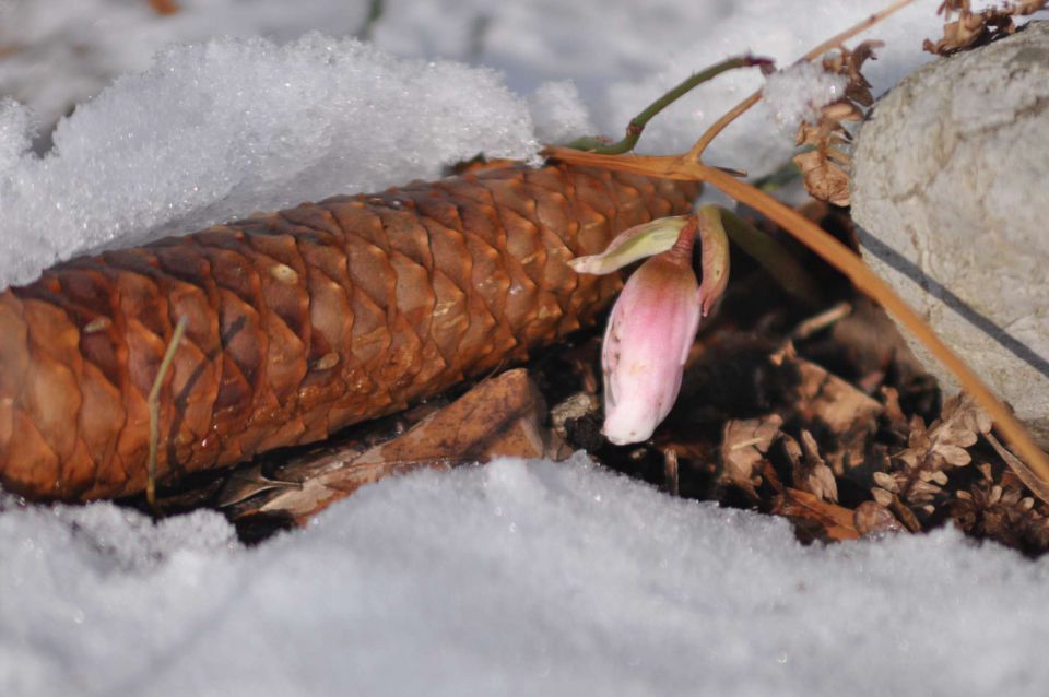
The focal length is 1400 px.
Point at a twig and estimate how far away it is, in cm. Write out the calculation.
Position in the image: (662, 105)
Edges: (566, 146), (750, 55)
Size in the image = sqrt((750 - 566)^2 + (146 - 55)^2) = 205 px
Real size: about 3.0 cm
Distance from the camera = focal length * real size / size in the image = 1400 * 3.0 / 205 = 20.5 cm
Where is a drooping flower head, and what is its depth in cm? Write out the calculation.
Position in the image: (656, 316)
Edges: (621, 442), (682, 217)
Size in the image = sqrt((682 - 621)^2 + (442 - 217)^2) = 233 px
Real size: about 3.0 cm
Distance from the camera = focal length * real size / size in the image = 1400 * 3.0 / 233 = 18.0 cm
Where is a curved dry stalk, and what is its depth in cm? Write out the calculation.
Position in the image: (156, 406)
Edges: (150, 505), (183, 317)
Size in the image = sqrt((183 - 150)^2 + (505 - 317)^2) = 191 px
Real size: about 2.3 cm
Distance from the camera = focal length * real size / size in the image = 1400 * 2.3 / 191 = 16.9 cm
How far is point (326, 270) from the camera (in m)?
0.18
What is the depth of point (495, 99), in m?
0.22
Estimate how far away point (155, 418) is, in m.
0.17
